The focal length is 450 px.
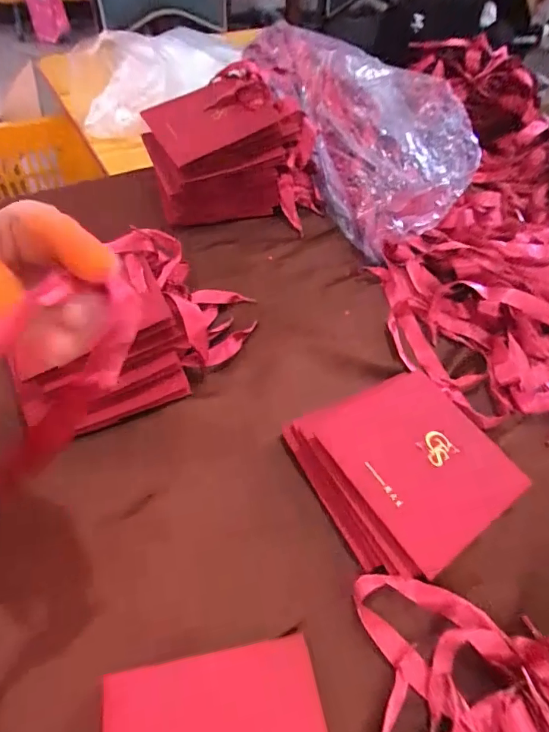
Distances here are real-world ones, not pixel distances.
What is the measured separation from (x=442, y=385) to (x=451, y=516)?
14.4 cm

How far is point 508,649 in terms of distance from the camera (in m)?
0.323

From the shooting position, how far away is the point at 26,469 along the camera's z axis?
380 millimetres

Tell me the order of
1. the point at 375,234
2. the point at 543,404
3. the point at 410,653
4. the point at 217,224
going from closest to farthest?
the point at 410,653, the point at 543,404, the point at 375,234, the point at 217,224

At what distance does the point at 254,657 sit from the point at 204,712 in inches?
1.76

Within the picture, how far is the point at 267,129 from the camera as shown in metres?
0.536

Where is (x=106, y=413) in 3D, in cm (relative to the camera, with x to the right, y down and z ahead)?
(-15.2, 4.3, 40.5)

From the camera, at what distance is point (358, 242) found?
0.568 meters

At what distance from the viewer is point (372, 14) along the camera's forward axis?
1.207 meters

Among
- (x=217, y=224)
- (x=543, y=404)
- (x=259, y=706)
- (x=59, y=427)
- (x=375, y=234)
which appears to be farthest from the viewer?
(x=217, y=224)

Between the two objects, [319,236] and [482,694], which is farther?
[319,236]

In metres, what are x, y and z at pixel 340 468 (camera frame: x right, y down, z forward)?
(0.054, 0.084, 0.368)

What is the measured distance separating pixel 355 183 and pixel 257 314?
21.7 cm

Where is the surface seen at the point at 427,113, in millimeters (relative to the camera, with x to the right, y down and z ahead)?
(216, -357, 632)

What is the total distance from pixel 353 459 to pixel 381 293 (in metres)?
0.248

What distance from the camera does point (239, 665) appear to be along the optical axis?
31.1cm

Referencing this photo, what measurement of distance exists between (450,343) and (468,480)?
180mm

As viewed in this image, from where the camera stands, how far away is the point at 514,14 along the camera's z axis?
104.3 cm

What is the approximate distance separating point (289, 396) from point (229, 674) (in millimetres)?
233

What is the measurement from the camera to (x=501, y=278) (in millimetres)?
517

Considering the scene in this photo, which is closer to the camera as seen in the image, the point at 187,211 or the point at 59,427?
the point at 59,427

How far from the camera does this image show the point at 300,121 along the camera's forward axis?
22.65 inches

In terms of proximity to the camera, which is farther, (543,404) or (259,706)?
(543,404)
